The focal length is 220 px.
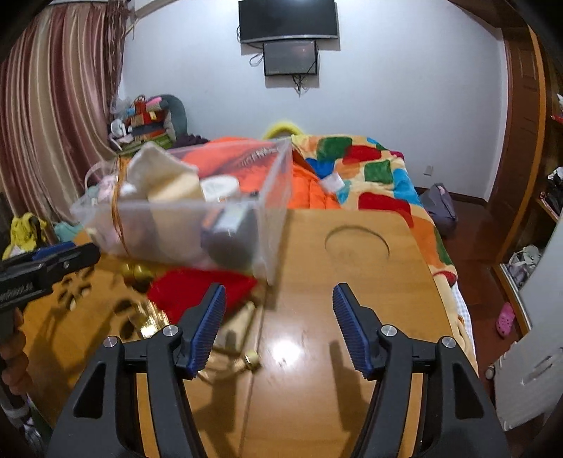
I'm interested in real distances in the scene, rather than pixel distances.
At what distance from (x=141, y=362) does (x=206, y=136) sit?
1.980 metres

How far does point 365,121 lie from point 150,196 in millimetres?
1724

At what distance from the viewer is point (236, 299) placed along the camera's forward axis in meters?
0.141

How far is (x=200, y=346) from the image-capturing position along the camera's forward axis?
2.78 inches

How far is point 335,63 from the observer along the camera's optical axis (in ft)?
3.948

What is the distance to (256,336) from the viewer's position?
0.142 meters

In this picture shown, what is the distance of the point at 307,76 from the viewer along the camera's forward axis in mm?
1312

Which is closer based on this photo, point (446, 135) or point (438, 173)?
point (446, 135)

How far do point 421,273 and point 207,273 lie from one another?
7.69 inches

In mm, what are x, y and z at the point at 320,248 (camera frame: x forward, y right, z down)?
(212, 43, 14)

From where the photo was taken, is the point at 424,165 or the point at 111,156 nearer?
the point at 111,156

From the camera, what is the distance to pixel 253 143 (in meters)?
0.257

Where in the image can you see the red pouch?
(201, 292)

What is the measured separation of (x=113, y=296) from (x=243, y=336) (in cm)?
14.6

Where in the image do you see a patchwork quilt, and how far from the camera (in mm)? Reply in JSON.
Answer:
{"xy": [369, 175], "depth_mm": 627}

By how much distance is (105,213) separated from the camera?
163mm

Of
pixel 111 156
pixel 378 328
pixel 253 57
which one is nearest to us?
pixel 378 328

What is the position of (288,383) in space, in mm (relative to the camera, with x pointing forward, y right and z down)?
(114, 7, 94)

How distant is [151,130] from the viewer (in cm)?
142.9
